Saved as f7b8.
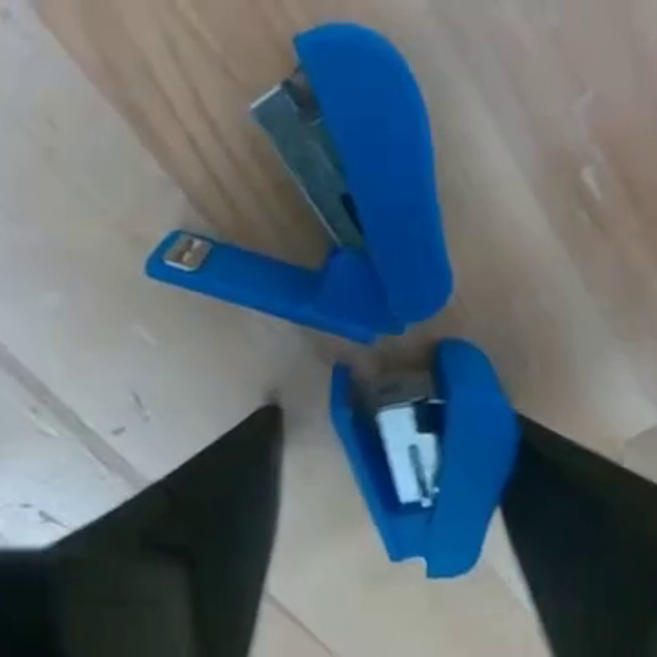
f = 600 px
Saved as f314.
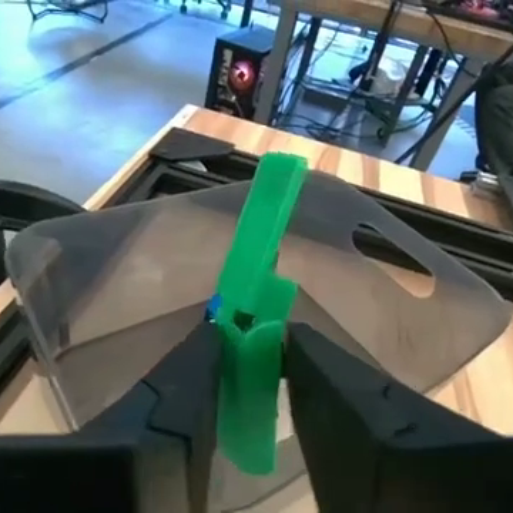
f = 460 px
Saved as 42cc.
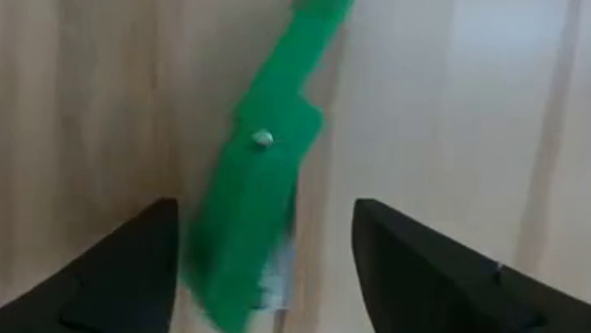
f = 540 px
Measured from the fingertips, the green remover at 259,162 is 1.3 cm away.
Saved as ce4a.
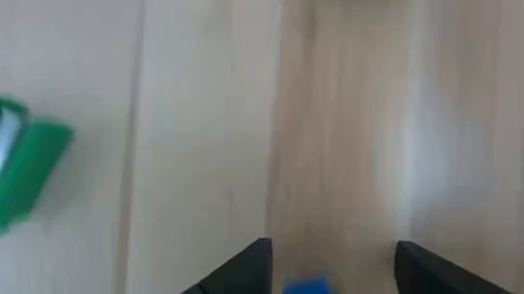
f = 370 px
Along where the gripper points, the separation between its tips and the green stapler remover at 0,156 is 0.8 cm.
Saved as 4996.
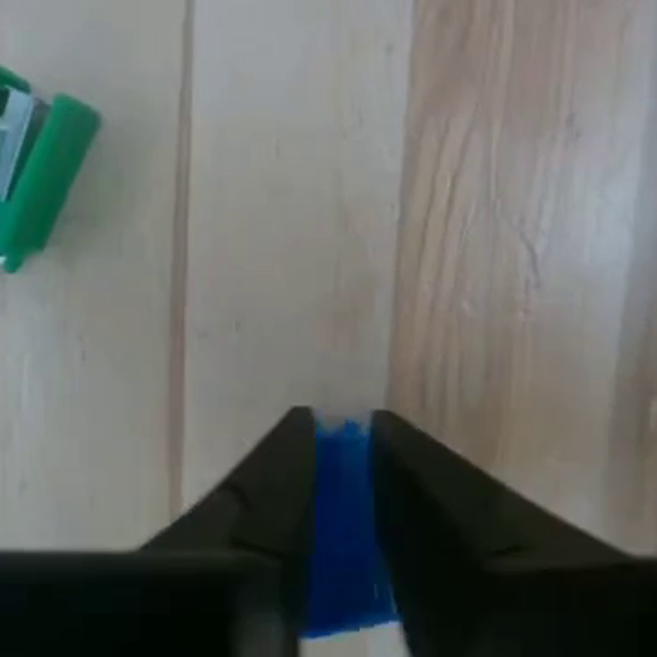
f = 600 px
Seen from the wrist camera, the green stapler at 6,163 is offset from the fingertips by 6.6 cm to the left.
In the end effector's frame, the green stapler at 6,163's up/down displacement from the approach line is 4.6 cm up.
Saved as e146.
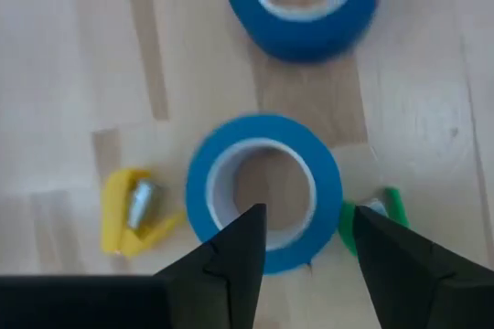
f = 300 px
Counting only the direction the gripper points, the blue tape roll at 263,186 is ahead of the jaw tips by 2.9 cm.
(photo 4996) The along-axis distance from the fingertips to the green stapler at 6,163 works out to 2.5 cm.
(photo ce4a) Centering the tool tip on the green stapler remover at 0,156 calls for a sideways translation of 9.8 cm to the left.
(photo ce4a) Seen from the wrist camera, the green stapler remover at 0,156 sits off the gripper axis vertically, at 2.8 cm up.
